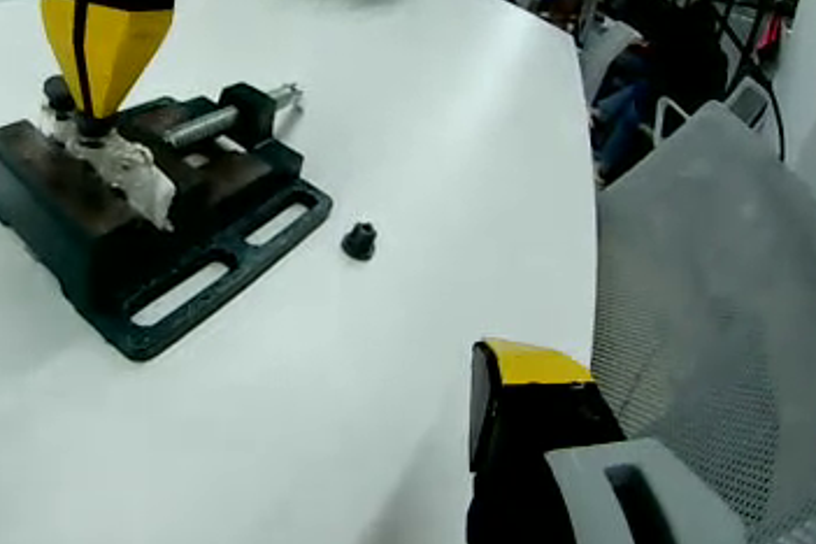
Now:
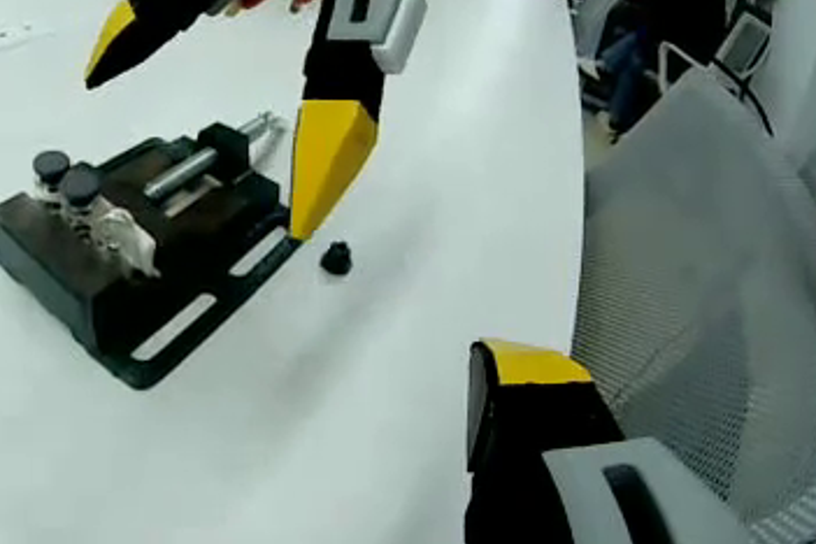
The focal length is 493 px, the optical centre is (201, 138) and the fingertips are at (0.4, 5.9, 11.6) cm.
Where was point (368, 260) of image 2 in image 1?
[389, 249]
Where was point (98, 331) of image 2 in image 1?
[94, 285]
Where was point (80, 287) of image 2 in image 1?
[80, 229]
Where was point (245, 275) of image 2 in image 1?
[262, 246]
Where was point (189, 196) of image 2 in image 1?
[204, 156]
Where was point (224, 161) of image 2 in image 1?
[244, 124]
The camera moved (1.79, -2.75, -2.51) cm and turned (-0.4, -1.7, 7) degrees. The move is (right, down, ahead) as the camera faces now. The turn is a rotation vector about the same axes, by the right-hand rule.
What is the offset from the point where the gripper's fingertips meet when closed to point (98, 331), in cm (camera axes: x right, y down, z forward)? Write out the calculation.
In image 1: (94, 285)
Lens distortion: too large to triangulate
Depth ≈ 19.8 cm
Right of the camera ≈ -4.4 cm
Down from the camera ≈ 8.3 cm
Offset = (right, down, depth) − fingertips = (-4.4, 8.3, 19.8) − (0.4, 5.9, 11.6) = (-4.8, 2.4, 8.2) cm
Between the fingers? no
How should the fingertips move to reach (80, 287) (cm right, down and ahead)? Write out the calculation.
In image 1: (80, 229)
Lens distortion: too large to triangulate
Depth ≈ 19.2 cm
Right of the camera ≈ -5.0 cm
Down from the camera ≈ 6.1 cm
Offset = (right, down, depth) − fingertips = (-5.0, 6.1, 19.2) − (0.4, 5.9, 11.6) = (-5.4, 0.2, 7.6) cm
Between the fingers? no
